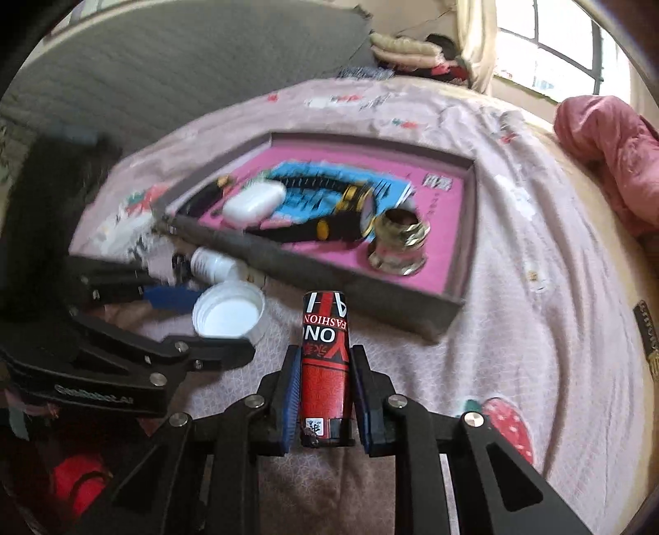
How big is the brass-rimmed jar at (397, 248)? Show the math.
Actual size ≈ 4.4 cm
Opposite edges: (394, 274), (403, 208)
Size in the image = sqrt((403 - 394)^2 + (274 - 208)^2) = 67 px
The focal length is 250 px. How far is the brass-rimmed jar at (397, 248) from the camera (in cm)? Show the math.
Depth = focal length * actual size / size in the image = 250 * 4.4 / 67 = 16.4 cm
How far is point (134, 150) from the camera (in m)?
0.478
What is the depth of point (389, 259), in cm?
15.8
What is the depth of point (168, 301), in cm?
15.1
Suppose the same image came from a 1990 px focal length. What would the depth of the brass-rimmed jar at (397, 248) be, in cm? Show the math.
Depth = focal length * actual size / size in the image = 1990 * 4.4 / 67 = 130.7 cm
